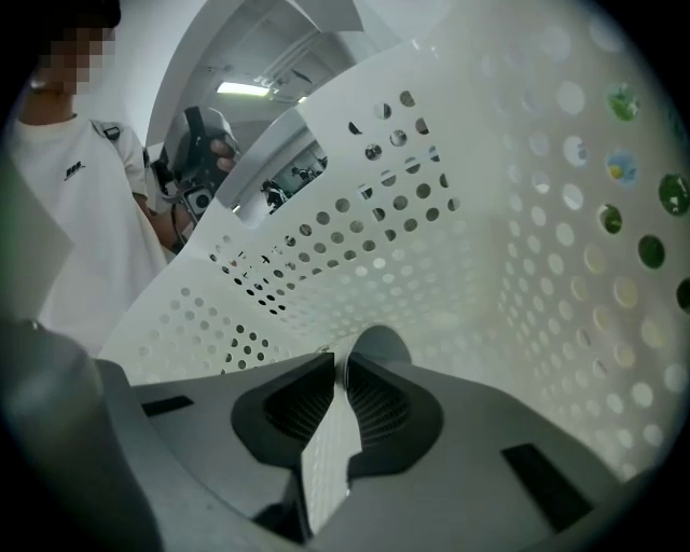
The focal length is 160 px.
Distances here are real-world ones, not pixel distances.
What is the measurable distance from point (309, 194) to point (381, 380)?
0.112m

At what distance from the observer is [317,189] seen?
0.310 feet

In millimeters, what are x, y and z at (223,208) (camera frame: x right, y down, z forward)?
(-92, -49, 102)

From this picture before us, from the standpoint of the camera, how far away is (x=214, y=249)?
124mm

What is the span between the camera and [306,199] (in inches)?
3.89

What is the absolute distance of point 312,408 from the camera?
3.04 inches

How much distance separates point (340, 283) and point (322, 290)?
1.8 centimetres

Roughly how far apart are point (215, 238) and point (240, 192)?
0.053 meters

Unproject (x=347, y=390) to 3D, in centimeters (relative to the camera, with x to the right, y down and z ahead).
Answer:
(0.2, 8.2, 9.9)

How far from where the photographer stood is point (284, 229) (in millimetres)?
112

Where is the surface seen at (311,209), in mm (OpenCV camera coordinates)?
(-22, -42, 103)

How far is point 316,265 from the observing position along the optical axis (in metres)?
0.130

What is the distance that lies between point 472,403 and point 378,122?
0.136 metres

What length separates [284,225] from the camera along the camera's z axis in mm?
110

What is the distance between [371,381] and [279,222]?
0.116m

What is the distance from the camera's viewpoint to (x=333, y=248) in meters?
0.121

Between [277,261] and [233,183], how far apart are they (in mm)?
67

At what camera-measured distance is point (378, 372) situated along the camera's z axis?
0.075 m
